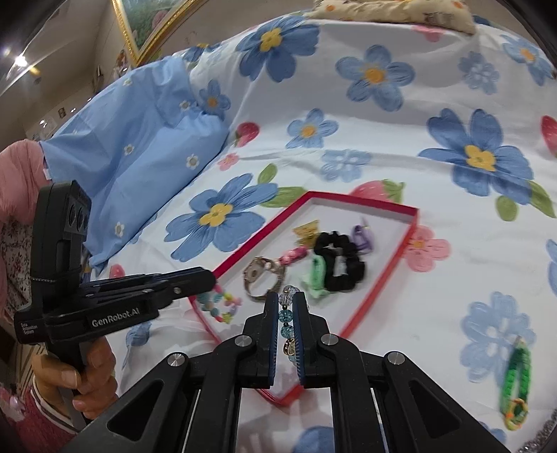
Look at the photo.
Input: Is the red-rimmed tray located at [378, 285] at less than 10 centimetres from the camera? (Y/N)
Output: N
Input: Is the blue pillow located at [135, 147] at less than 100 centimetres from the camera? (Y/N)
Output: Y
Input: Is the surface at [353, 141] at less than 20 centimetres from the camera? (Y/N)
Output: N
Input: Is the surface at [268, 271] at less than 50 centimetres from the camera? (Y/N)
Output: Y
